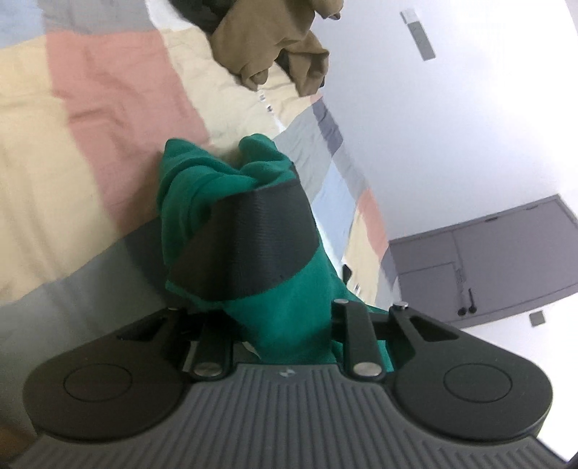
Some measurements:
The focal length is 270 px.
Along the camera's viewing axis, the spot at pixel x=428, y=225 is 6.5ft out.
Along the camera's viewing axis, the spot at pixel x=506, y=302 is 3.7ft out.
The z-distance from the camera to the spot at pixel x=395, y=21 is 3.9ft.
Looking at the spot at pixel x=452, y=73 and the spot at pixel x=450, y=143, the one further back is the spot at pixel x=450, y=143.
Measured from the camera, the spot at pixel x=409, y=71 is 4.5ft away.
